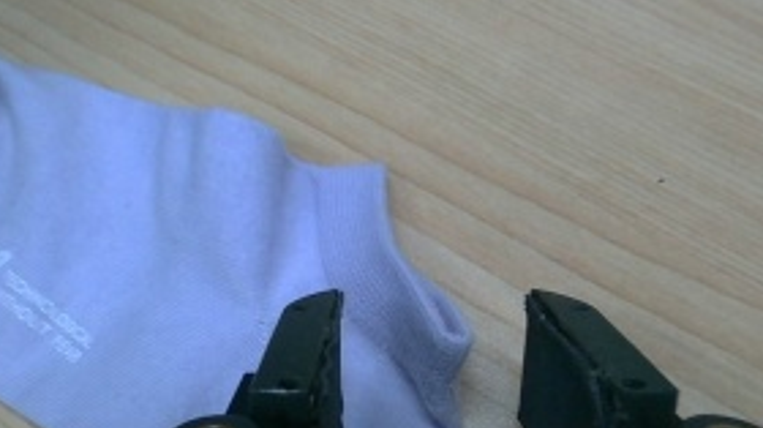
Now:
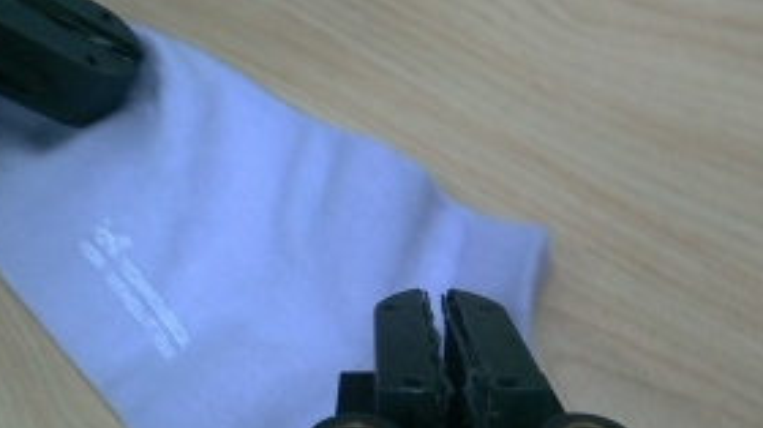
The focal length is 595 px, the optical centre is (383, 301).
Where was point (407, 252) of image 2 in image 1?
moved
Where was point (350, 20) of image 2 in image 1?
out of view
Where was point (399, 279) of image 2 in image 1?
moved
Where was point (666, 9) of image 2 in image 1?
out of view
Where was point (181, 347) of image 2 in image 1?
moved
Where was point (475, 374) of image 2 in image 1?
on the gripper
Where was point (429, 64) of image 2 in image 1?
out of view
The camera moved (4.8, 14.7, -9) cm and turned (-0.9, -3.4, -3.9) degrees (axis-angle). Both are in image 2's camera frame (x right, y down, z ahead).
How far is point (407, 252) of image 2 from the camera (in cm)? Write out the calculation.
In image 1: it moved, so can't triangulate
Depth by eye ~ 12.5 cm
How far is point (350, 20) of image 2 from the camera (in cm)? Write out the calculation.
In image 1: out of view, so can't triangulate
Depth by eye ~ 18.4 cm
